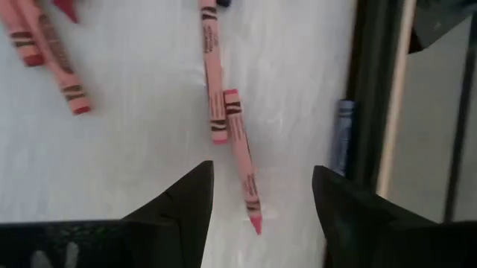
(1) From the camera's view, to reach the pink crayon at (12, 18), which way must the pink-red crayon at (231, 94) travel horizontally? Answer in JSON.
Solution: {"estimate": "left"}
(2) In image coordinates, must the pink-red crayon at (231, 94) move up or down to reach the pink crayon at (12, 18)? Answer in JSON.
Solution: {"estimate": "up"}
